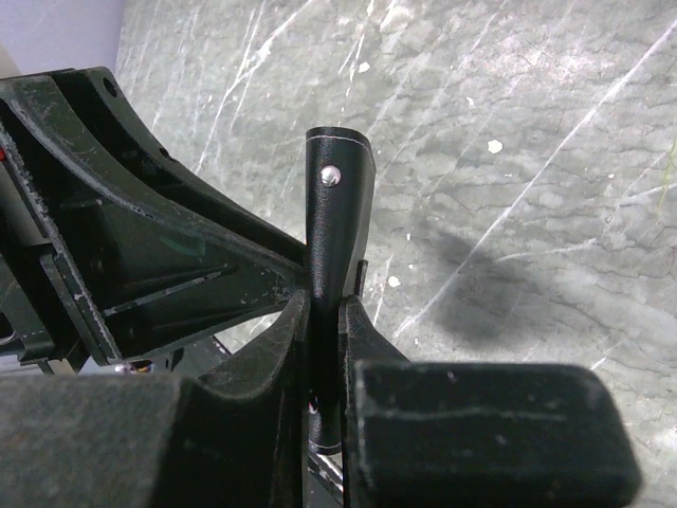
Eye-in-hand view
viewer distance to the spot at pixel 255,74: 36 cm.
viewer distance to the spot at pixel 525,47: 20 cm.
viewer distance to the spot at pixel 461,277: 22 cm.
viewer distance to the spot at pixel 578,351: 18 cm.
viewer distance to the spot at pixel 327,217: 13 cm.
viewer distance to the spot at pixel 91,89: 15 cm.
